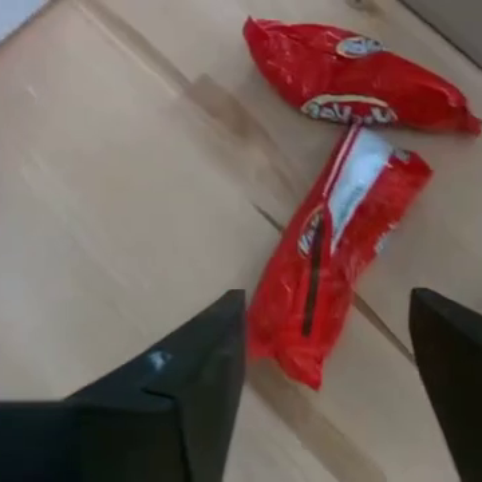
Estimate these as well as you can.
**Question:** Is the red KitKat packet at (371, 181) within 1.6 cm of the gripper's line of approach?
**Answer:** no

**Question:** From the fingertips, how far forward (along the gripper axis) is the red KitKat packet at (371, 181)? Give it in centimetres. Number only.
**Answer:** 3.8

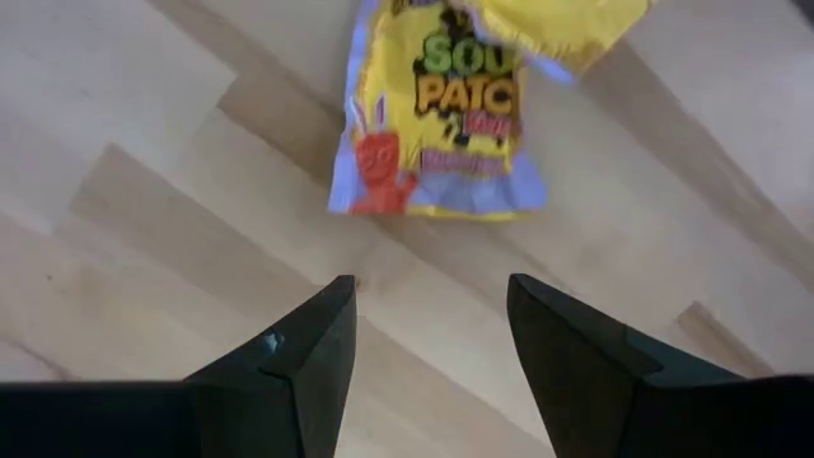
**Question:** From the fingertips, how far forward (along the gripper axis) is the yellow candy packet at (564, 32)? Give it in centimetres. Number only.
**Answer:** 2.9

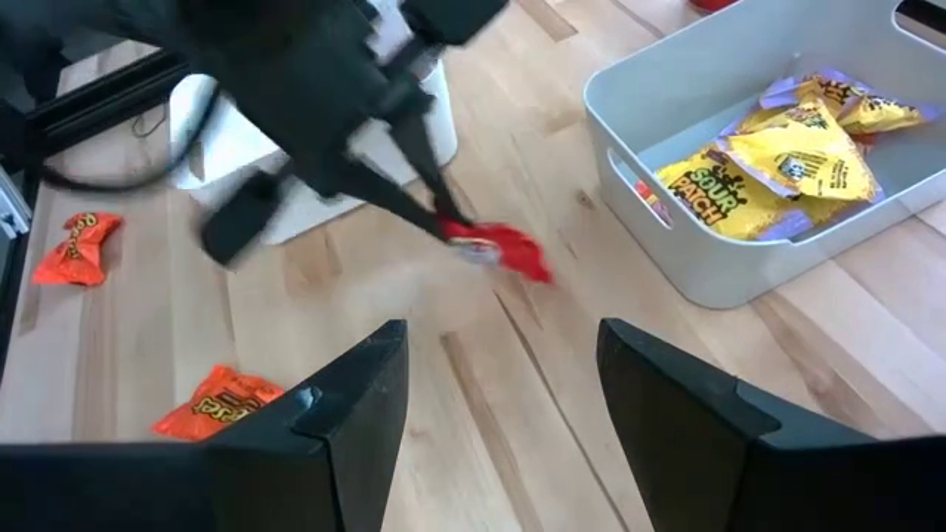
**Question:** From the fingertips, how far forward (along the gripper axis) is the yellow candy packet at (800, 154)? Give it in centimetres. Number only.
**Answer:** 15.5

